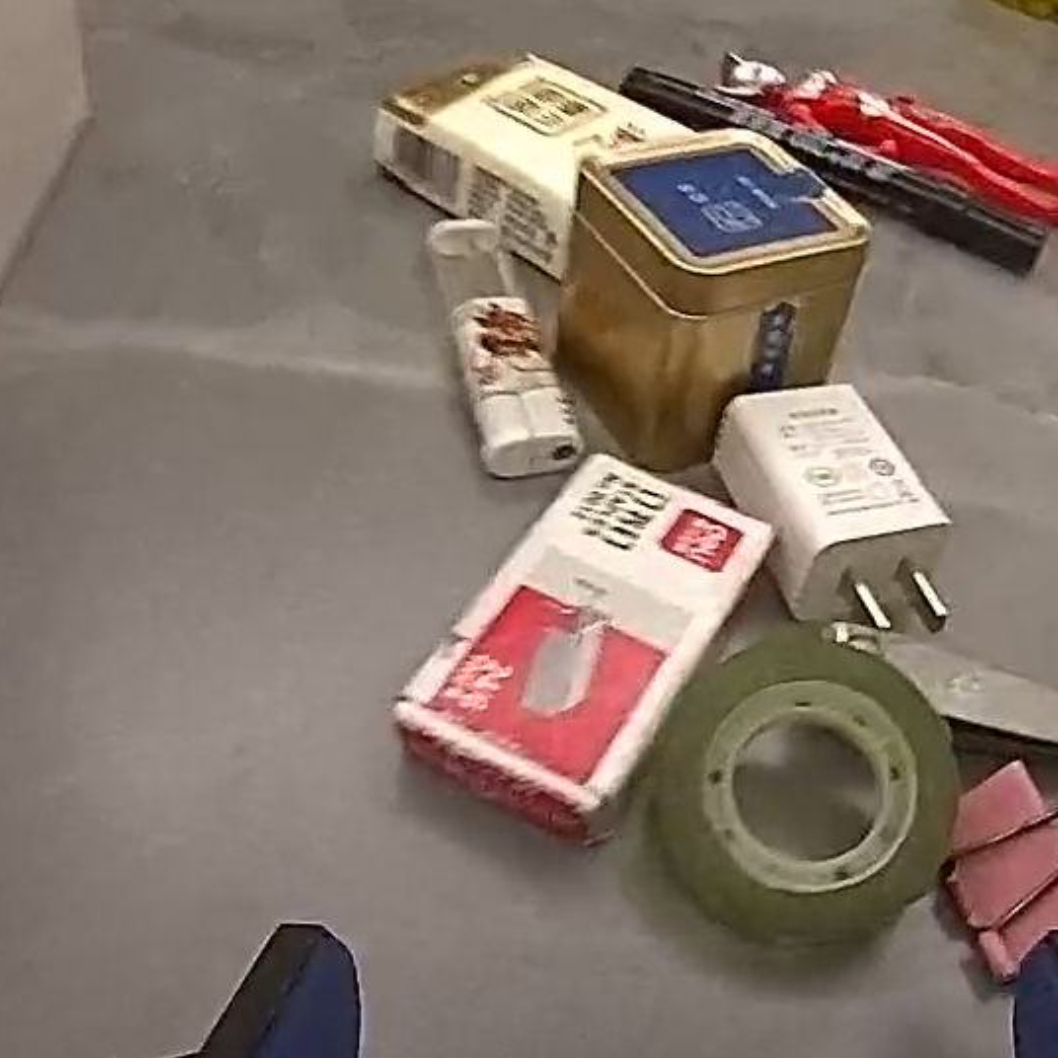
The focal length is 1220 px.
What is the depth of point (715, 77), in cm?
37.7
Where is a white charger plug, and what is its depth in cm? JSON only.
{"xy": [810, 460], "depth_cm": 23.0}
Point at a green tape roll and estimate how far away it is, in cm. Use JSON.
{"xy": [778, 897], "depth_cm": 18.0}
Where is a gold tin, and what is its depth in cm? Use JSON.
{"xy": [711, 265], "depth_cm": 21.8}
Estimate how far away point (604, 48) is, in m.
0.38
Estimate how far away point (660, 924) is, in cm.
18.7
